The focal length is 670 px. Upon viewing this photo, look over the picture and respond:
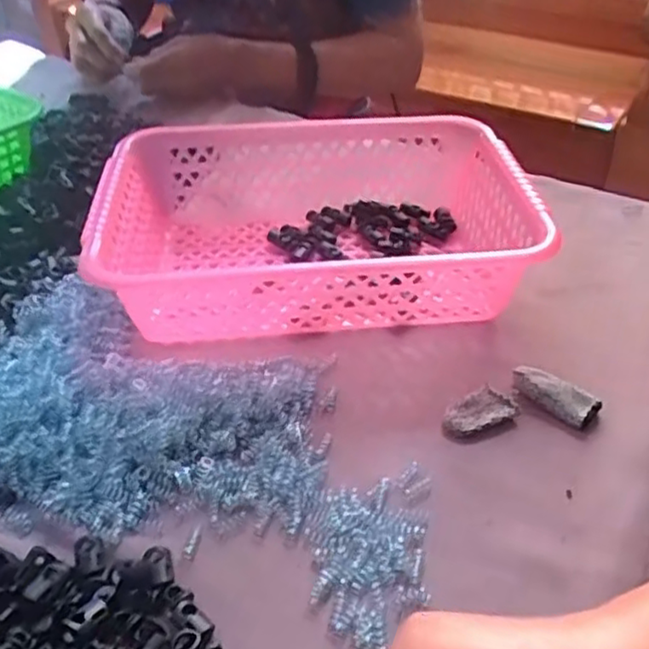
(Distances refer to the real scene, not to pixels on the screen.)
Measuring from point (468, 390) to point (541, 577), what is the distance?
13.5 centimetres

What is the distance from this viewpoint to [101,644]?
304mm

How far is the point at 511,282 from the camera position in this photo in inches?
17.65

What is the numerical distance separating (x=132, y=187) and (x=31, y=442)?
228 millimetres

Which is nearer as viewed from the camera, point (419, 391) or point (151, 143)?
point (419, 391)

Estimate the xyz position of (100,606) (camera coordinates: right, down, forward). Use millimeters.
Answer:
(-103, 129, 310)

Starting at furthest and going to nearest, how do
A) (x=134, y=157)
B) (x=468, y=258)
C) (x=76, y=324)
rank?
(x=134, y=157), (x=76, y=324), (x=468, y=258)

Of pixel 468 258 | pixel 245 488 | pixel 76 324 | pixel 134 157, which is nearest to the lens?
pixel 245 488

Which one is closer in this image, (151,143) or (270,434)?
(270,434)

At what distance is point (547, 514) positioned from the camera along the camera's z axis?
0.360 meters

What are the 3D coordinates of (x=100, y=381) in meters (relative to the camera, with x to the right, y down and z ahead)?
(-0.134, 0.034, 0.404)

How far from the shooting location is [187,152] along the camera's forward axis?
57.5cm

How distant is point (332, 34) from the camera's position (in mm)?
1051

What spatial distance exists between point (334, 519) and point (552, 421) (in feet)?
0.496

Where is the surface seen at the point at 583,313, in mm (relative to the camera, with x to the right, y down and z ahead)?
(193, -8, 502)

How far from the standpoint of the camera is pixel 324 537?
349 millimetres

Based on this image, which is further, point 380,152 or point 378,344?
point 380,152

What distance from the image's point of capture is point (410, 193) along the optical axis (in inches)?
23.86

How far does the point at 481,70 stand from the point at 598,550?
5.790ft

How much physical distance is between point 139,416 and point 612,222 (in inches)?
17.08

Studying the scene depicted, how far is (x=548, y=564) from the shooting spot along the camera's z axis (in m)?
0.337

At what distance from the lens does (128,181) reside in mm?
524

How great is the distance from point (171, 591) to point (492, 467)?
0.187 m
